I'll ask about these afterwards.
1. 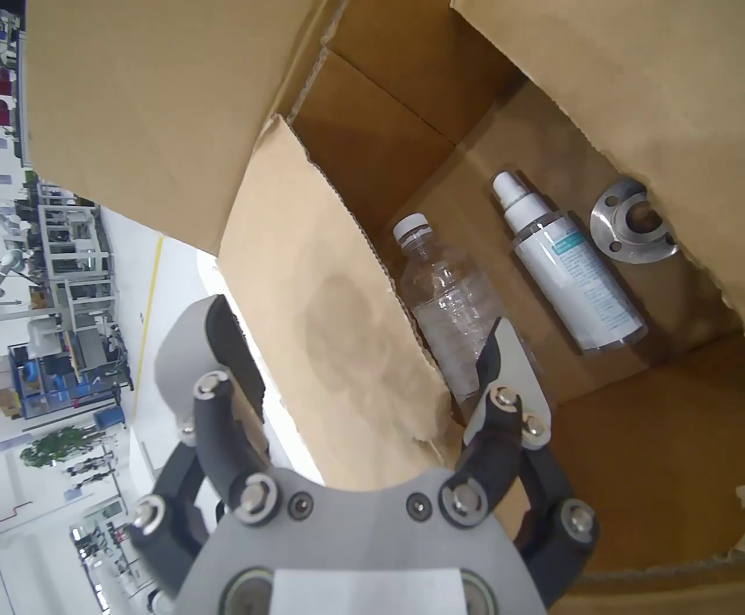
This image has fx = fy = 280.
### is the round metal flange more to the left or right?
right

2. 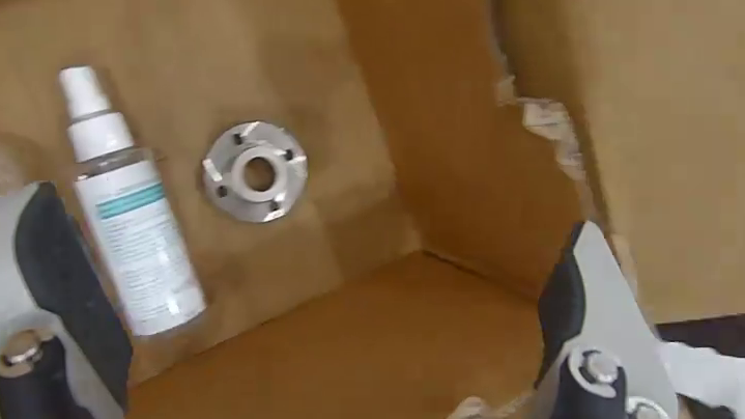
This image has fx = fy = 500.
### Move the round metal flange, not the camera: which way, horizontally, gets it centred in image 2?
right

